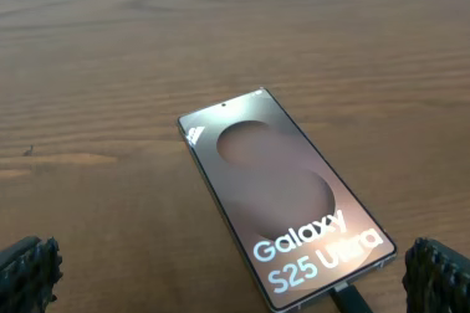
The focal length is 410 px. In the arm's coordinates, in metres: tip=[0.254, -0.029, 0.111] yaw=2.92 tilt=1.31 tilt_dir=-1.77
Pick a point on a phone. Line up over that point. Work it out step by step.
Phone: at (312, 241)
Going straight down, the gripper lands: below the picture
Error right in the picture ≈ 0.039 m
Error up in the picture ≈ 0.075 m
Picture right, in the arm's axes = (cos(yaw), sin(yaw)) = (cos(2.92), sin(2.92)) = (-0.976, 0.220)
Picture up, in the arm's axes = (-sin(yaw), cos(yaw)) = (-0.220, -0.976)
Move = error right × picture right + error up × picture up = 0.039 × (-0.976, 0.220) + 0.075 × (-0.220, -0.976) = (-0.055, -0.065) m
Target = tip + move = (0.254, -0.029) + (-0.055, -0.065) = (0.199, -0.094) m
Length of the move = √((-0.055)² + (-0.065)²) = 0.085 m
Lined up already (within 0.02 m)? 0.085 ≥ 0.02, so no
